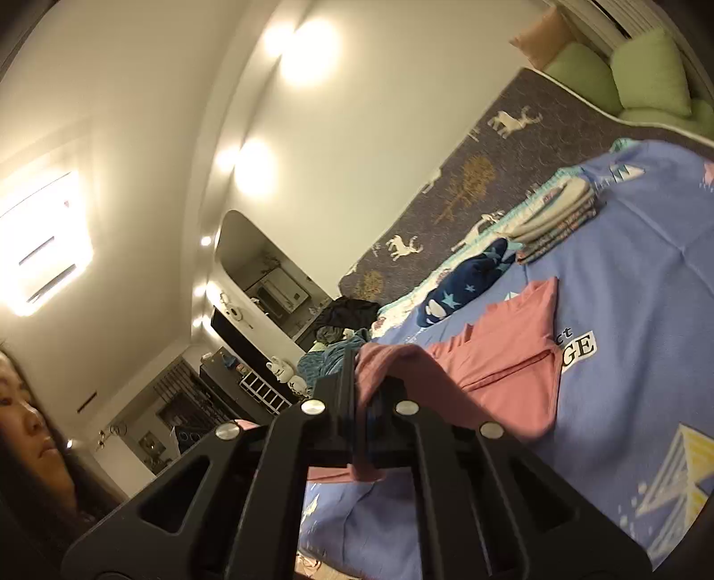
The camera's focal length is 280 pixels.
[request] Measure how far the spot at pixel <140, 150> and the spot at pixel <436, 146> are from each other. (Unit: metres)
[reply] 2.25
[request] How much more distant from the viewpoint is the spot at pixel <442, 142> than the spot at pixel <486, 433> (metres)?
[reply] 1.33
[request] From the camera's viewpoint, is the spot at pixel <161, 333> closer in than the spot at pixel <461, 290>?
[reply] no
